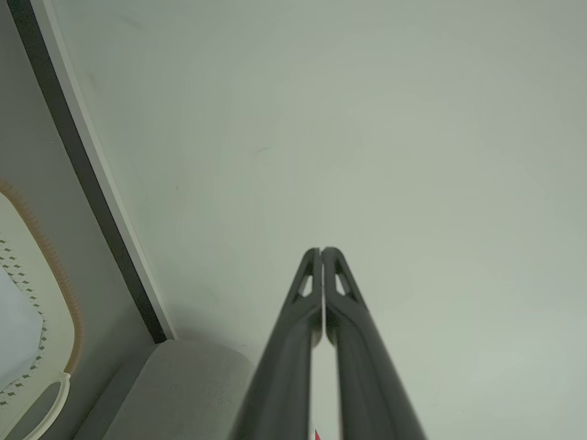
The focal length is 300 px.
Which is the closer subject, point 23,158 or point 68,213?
point 23,158

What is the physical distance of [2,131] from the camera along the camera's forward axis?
0.48 m

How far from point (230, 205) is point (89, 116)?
11.70 inches

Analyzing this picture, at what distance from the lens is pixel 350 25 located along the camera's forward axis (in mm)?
453

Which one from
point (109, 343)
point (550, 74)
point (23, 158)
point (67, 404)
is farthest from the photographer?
point (109, 343)

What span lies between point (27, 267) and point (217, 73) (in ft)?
1.30

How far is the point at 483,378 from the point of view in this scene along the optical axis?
2.709 ft

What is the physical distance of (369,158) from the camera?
0.55 meters

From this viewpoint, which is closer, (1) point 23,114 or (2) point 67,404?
(1) point 23,114

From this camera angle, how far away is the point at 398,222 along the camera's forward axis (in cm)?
60.8

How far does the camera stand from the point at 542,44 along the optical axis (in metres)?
0.43

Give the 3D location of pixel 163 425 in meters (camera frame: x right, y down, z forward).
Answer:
(-0.238, 0.376, 0.535)

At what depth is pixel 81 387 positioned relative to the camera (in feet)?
2.03

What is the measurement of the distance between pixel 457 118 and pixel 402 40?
0.524 feet

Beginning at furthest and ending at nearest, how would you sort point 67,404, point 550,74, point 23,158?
1. point 67,404
2. point 23,158
3. point 550,74

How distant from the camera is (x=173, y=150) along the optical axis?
585 millimetres

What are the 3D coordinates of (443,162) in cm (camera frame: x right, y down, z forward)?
(27.8, -10.8, 53.8)

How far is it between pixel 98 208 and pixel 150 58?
1.114 ft

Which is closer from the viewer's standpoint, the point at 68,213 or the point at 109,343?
the point at 68,213

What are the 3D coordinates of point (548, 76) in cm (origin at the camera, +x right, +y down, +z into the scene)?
(41.2, -23.3, 44.7)

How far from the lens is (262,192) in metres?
0.61

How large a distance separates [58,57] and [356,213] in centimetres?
58.6

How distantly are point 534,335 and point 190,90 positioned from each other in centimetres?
98.2
